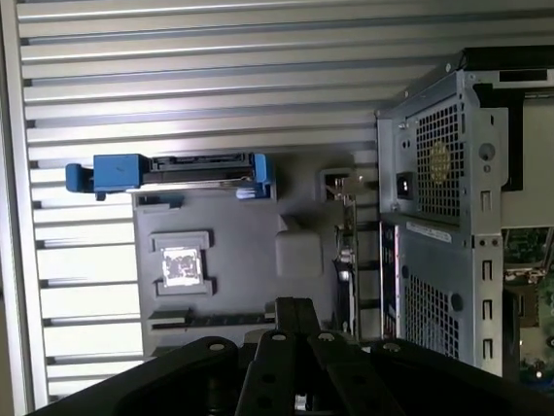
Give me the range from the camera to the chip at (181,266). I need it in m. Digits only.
0.359
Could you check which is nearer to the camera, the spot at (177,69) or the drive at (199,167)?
drive at (199,167)
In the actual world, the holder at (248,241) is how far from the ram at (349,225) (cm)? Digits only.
10.7
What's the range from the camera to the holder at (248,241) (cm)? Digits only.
37.1
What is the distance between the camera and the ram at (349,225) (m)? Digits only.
0.309
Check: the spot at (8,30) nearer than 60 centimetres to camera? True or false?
True.
